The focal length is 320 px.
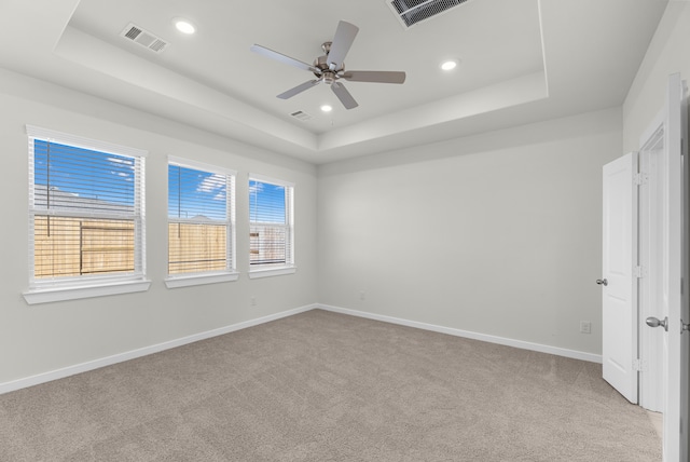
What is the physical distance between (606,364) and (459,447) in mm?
1939

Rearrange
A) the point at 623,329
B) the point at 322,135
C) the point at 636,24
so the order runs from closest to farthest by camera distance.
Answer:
the point at 636,24, the point at 623,329, the point at 322,135

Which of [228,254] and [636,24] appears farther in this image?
[228,254]

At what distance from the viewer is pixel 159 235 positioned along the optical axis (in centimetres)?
375

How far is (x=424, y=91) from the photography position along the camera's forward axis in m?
3.63

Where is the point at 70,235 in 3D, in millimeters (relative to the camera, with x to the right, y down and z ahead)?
(-2719, 48, 3137)

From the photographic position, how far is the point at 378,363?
134 inches

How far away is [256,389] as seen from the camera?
2801 mm

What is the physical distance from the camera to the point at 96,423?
2.26 meters

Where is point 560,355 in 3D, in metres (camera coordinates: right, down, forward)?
(2.46, 1.42, 3.62)

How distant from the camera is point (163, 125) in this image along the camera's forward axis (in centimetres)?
377

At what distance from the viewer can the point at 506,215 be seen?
4.03 m

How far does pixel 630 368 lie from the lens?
2564mm

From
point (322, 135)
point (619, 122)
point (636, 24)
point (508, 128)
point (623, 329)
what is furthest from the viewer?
point (322, 135)

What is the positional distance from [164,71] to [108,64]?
1.61 ft

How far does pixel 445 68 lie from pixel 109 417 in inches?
162

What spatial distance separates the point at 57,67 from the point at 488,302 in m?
5.12

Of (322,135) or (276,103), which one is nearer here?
(276,103)

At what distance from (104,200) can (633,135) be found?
5182 mm

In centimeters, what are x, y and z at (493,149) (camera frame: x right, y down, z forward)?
(193, -106, 411)

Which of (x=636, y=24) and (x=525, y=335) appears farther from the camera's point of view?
(x=525, y=335)

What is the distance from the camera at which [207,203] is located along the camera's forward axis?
169 inches

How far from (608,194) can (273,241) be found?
4355 mm
